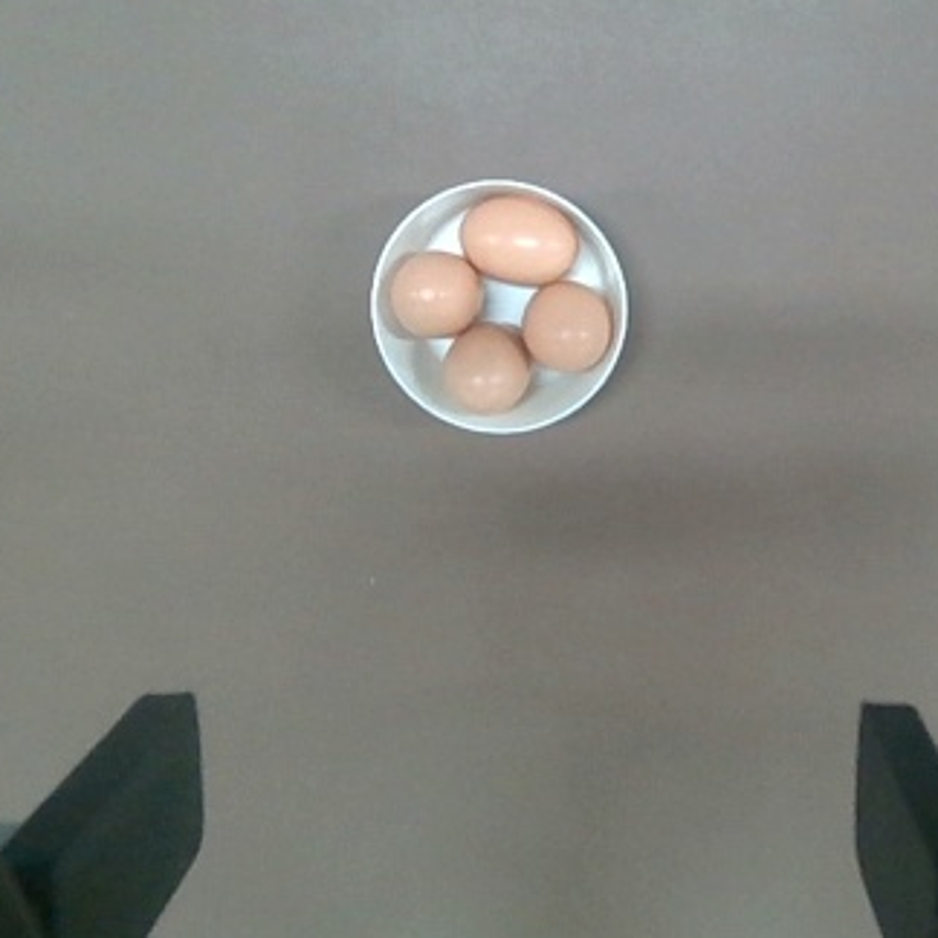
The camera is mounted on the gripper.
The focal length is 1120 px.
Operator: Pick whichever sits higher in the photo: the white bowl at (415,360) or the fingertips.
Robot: The white bowl at (415,360).
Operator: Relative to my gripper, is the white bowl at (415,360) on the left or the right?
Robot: Left.
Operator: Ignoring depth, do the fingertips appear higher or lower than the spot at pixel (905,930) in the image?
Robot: Higher.
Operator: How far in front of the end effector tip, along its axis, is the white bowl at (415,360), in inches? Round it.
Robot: 15 in.
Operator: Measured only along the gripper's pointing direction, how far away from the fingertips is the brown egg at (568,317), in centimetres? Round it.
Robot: 36 cm.
